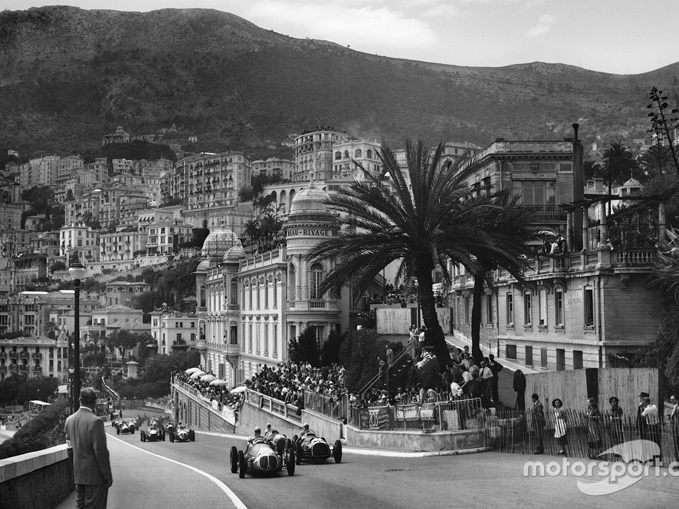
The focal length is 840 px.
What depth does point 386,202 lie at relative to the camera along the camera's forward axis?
27.3 metres

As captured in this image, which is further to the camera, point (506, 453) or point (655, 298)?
point (655, 298)

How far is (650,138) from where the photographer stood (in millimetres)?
62640

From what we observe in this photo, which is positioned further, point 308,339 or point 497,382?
point 308,339

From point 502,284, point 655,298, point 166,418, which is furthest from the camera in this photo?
point 166,418

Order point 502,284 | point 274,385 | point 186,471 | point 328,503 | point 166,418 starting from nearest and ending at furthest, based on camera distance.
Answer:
1. point 328,503
2. point 186,471
3. point 502,284
4. point 274,385
5. point 166,418

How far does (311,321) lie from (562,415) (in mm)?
31795

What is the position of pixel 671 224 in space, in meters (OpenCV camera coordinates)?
(13.13, -1.19, 33.22)

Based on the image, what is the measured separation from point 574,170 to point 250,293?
31739mm

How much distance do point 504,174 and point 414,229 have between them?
16.4 m

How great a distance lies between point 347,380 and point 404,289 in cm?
1204

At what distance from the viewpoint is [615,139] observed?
240 ft

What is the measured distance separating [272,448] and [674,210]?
79.2 feet

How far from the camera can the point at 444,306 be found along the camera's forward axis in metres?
46.1

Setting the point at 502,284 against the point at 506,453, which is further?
the point at 502,284

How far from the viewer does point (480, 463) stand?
18309mm

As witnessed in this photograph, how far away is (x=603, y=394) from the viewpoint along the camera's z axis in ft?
62.2

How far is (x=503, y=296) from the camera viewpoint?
1412 inches

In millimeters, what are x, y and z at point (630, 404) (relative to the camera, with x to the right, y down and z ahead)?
(6265, 3242, 18115)

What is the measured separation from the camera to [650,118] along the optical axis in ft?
200

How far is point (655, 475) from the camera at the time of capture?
14616 mm

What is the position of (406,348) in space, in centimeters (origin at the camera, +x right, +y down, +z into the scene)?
(274, 382, 3428)

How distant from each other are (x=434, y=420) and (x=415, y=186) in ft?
27.3
